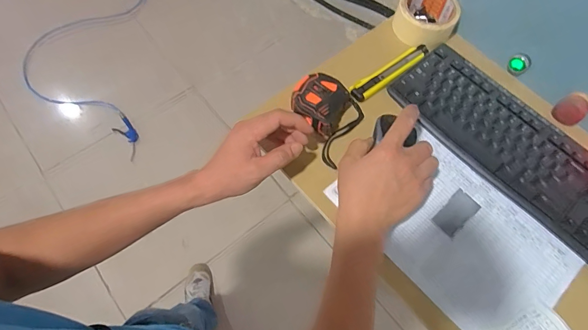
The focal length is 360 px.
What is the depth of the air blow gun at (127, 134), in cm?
170.5
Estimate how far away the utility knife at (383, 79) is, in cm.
56.5
